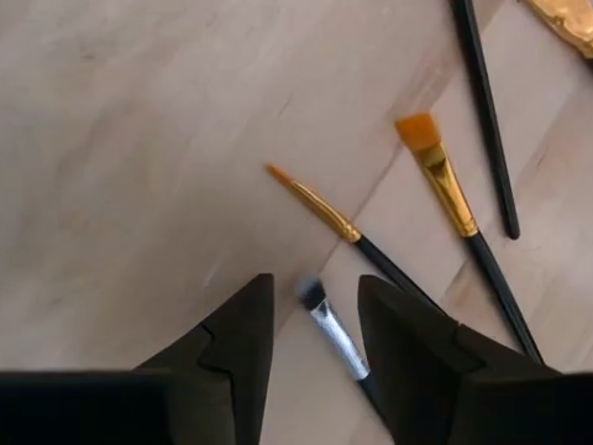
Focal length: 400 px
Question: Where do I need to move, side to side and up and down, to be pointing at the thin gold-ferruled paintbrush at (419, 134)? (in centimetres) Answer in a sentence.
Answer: Slide 3.2 centimetres right and 4.0 centimetres up.

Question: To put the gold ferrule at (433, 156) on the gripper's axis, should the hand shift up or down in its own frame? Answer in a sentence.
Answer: In gripper coordinates, pointing straight at the gold ferrule at (433, 156) requires the gripper to move up.

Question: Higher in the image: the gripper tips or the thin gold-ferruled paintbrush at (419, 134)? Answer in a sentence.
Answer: The thin gold-ferruled paintbrush at (419, 134) is higher in the image.

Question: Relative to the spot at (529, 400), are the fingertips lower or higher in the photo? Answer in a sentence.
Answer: The fingertips are higher in the photo.

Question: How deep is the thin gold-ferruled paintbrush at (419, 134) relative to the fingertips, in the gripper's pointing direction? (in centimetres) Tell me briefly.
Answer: Approx. 2.7 centimetres.

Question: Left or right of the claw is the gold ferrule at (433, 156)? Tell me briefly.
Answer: right

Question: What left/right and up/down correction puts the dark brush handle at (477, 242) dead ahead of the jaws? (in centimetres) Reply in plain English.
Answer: Needs 5.6 centimetres right and 0.4 centimetres up to point at the dark brush handle at (477, 242).

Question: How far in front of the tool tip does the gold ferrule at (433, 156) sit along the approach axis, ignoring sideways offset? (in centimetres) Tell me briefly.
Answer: About 2.8 centimetres along the axis.

